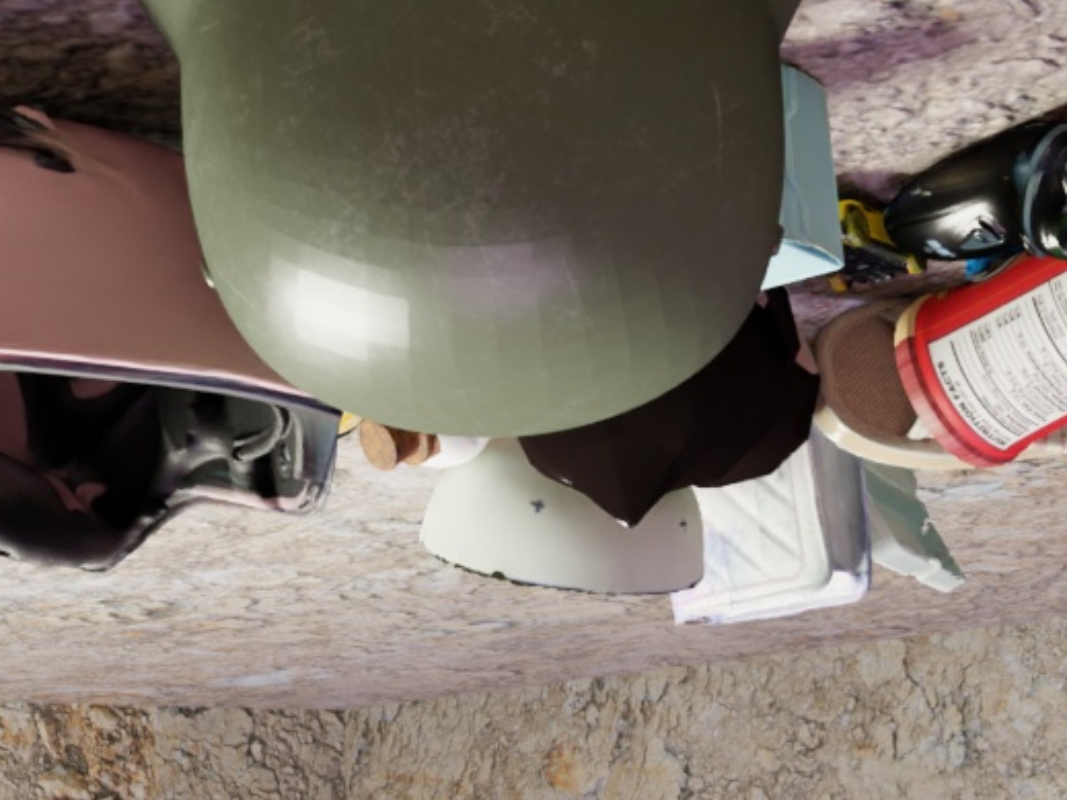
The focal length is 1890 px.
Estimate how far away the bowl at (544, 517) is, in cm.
100.7
